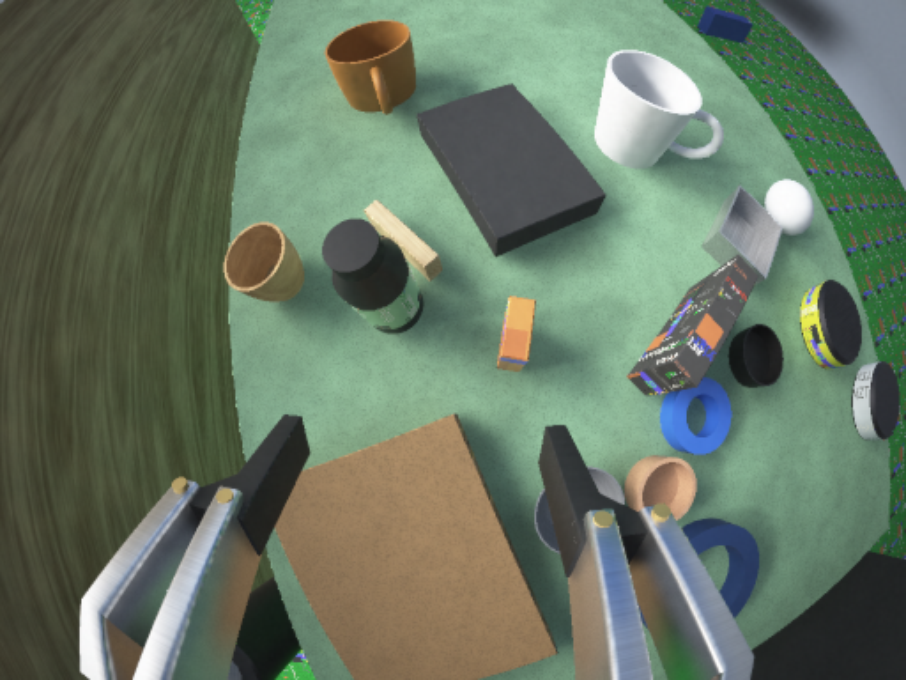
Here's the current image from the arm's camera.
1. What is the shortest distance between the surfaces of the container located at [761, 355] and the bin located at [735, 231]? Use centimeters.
Around 3.8 centimeters.
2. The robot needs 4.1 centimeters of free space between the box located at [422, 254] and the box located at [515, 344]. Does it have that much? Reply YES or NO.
YES.
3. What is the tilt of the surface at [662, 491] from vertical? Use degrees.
Around 90°.
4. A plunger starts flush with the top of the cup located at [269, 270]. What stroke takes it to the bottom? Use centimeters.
Around 4.6 centimeters.
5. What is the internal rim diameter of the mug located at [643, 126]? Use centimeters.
Around 7.8 centimeters.
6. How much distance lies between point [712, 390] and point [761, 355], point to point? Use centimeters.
Around 7.9 centimeters.
